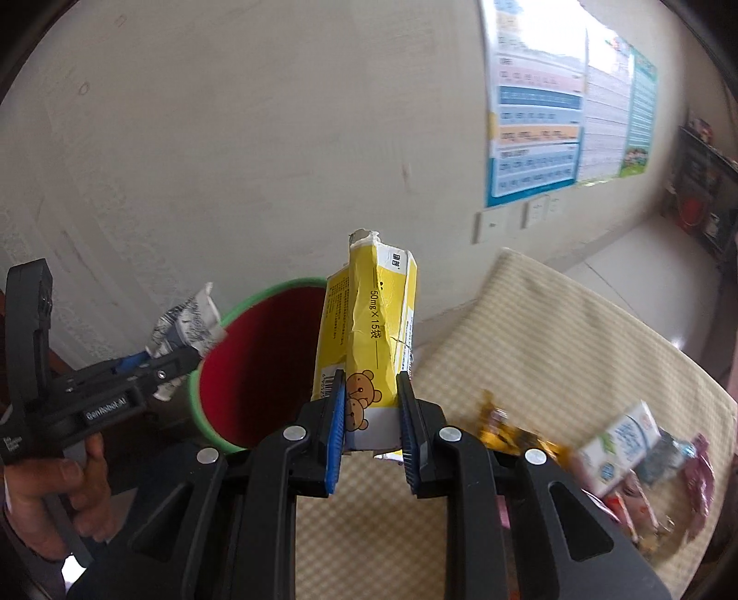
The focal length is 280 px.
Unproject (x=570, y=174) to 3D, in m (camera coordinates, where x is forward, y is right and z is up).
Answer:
(0.598, 0.584, 0.398)

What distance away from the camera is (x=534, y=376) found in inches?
10.49

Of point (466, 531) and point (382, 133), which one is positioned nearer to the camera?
point (466, 531)

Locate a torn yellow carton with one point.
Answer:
(369, 333)

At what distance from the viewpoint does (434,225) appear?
0.565 meters

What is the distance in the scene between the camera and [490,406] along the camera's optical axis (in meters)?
0.222

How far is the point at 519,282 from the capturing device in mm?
353

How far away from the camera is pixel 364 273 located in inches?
5.41

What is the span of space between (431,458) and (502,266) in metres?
0.370

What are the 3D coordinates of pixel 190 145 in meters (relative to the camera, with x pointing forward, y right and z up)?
(0.287, -0.251, 0.231)

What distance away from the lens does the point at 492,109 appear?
0.406m

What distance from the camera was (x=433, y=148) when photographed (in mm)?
438

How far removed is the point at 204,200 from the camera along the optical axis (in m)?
0.353

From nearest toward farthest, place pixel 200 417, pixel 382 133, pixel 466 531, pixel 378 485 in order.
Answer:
1. pixel 466 531
2. pixel 378 485
3. pixel 200 417
4. pixel 382 133

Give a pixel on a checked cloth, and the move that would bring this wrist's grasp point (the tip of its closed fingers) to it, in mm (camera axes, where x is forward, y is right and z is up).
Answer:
[576,350], offset (143, 248, -11)

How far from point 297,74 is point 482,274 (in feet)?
2.179

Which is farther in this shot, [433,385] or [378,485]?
[433,385]

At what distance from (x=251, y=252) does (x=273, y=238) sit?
0.045 meters

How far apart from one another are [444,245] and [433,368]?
396mm

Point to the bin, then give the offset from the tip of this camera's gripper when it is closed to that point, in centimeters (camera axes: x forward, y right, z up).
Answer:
[249,369], offset (28.4, -19.2, -5.6)

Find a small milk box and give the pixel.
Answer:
[618, 438]
